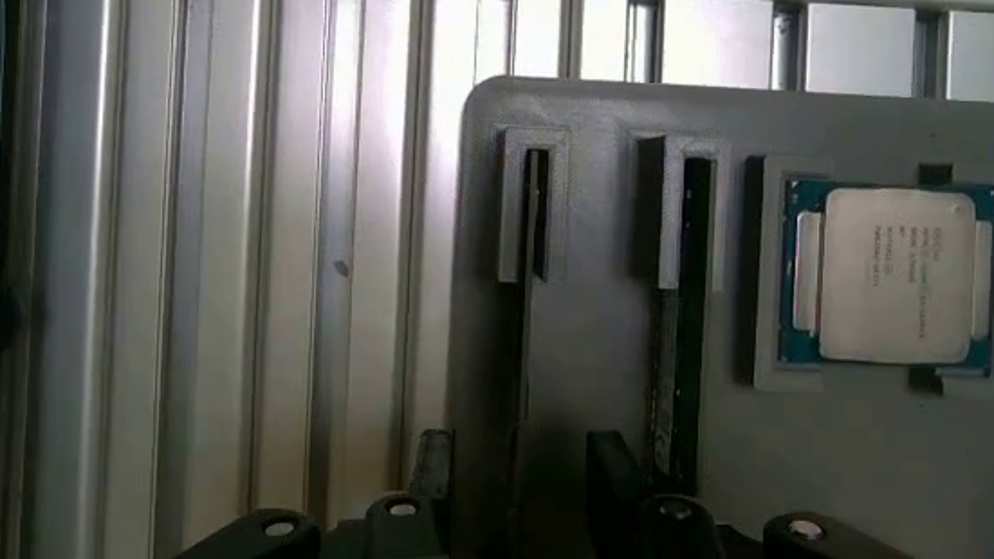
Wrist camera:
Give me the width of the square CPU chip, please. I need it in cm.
about 5.2 centimetres
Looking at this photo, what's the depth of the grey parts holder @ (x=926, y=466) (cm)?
about 18.4 centimetres
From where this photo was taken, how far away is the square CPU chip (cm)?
about 17.0 centimetres
